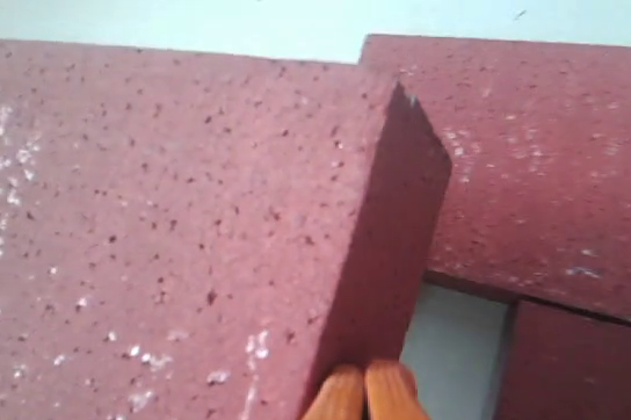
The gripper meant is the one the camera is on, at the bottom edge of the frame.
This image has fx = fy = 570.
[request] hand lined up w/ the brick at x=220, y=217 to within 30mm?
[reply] No
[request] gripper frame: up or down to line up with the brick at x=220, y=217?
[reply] Up
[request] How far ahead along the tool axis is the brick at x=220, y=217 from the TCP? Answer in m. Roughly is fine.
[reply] Approx. 0.02m
